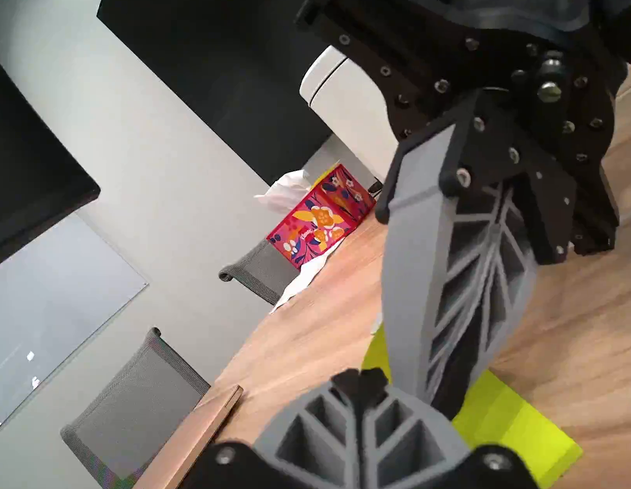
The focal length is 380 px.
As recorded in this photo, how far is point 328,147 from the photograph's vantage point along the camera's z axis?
131.5 centimetres

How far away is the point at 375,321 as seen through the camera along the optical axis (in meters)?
0.288

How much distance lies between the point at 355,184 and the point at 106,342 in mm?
1938

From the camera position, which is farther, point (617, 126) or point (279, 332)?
point (279, 332)

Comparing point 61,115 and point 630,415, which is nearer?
point 630,415

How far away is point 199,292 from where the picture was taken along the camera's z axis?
8.183 feet

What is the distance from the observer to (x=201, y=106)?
134.7cm

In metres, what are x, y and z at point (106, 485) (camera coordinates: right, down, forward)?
(-0.622, 0.683, 0.990)

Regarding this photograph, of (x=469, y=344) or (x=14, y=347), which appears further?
(x=14, y=347)

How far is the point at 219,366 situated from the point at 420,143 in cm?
250.6

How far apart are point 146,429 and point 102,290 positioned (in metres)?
1.457

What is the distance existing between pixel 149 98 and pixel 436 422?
9.460 feet

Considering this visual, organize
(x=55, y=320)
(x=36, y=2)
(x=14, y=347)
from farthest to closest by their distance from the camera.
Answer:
(x=36, y=2), (x=55, y=320), (x=14, y=347)

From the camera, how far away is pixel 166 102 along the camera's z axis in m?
2.585

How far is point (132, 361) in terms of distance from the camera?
3.529 feet

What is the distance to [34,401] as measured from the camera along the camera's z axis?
1794 mm

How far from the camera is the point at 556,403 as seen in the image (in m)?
0.107

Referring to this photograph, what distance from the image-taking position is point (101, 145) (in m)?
2.354

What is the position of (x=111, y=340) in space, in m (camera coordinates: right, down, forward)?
(-1.177, 0.538, 2.142)

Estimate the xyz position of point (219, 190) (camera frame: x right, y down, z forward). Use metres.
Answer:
(-0.664, -0.374, 2.683)

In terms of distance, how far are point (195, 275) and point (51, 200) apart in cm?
235.8

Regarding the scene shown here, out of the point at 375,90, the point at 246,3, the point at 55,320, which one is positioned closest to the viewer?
the point at 375,90

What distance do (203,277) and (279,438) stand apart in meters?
2.564
